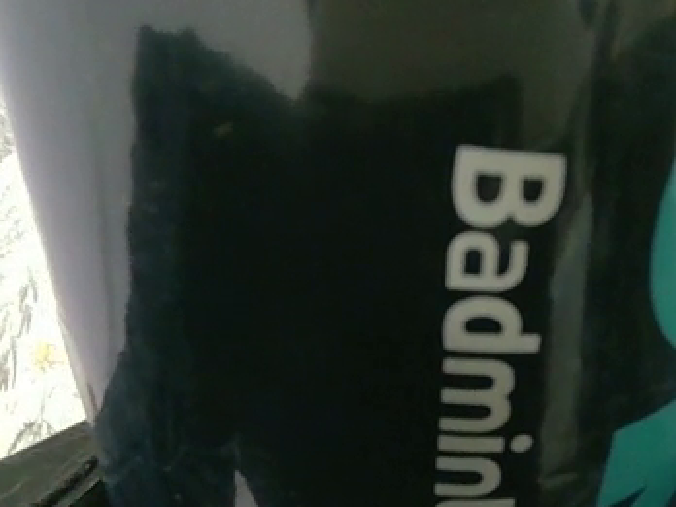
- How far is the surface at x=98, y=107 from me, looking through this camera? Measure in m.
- 0.057 meters.
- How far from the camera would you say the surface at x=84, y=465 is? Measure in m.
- 0.097 meters.
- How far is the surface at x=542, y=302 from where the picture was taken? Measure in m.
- 0.056 meters.
